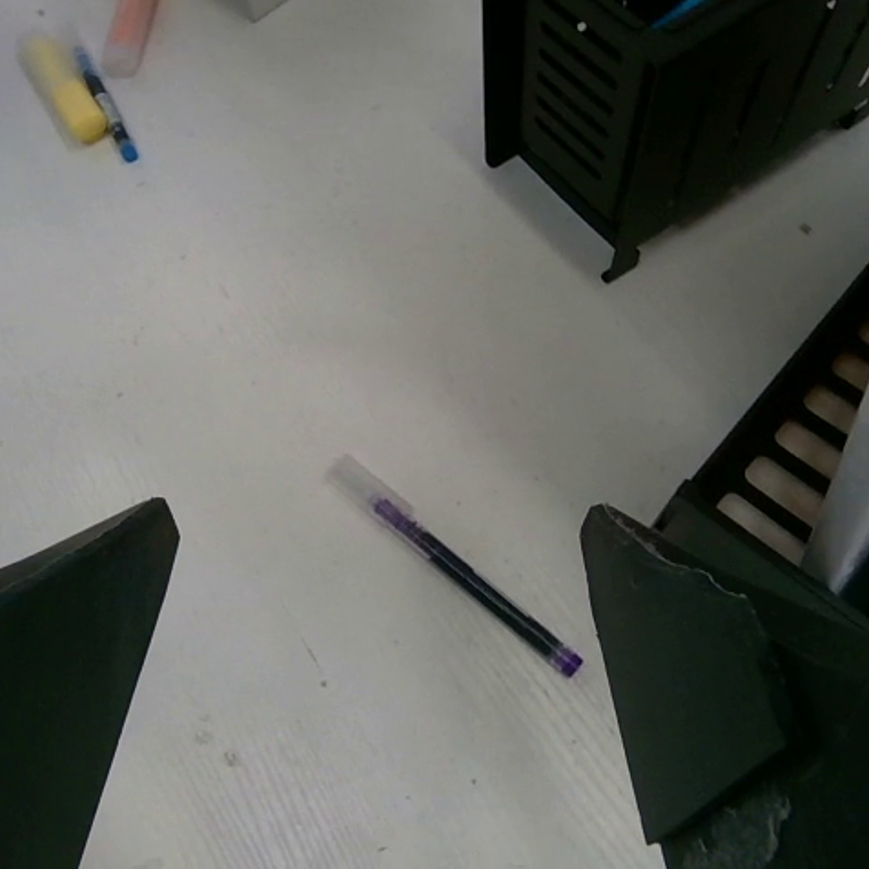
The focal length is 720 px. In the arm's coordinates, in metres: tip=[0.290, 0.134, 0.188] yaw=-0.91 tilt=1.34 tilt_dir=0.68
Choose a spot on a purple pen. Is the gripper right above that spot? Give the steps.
Purple pen: at (359, 485)
Going straight down, the gripper lands at: (424, 657)
Error right in the image ≈ -0.030 m
Error up in the image ≈ 0.079 m
Image right, in the arm's axes = (cos(yaw), sin(yaw)) = (cos(-0.91), sin(-0.91)) = (0.614, -0.790)
Image up, in the arm's axes = (-sin(yaw), cos(yaw)) = (0.790, 0.614)
Move = error right · image right + error up · image up = -0.030 · (0.614, -0.790) + 0.079 · (0.790, 0.614) = (0.044, 0.072) m
New position = tip + move = (0.290, 0.134) + (0.044, 0.072) = (0.334, 0.206) m
Distance to move = √(0.044² + 0.072²) = 0.084 m
Lined up (within 0.02 m)? 0.084 ≥ 0.02, so no
